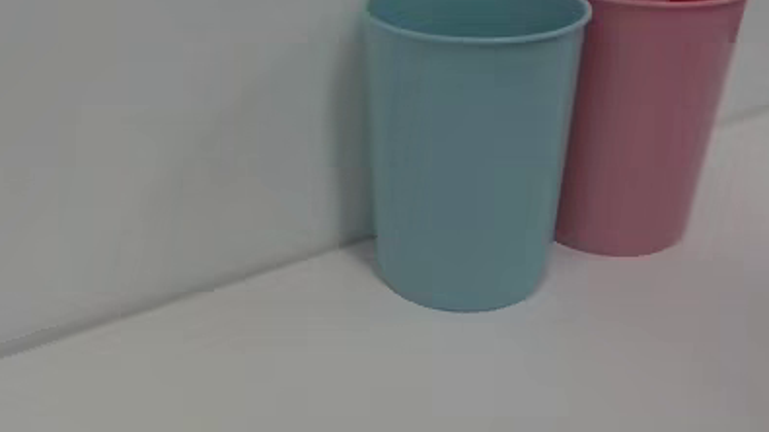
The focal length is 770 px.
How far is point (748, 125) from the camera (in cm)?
91.2
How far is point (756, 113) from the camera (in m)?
0.931
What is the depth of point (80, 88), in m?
0.514
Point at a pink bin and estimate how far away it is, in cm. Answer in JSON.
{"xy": [649, 90], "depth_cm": 58.6}
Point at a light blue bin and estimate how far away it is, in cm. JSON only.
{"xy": [470, 108], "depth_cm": 51.0}
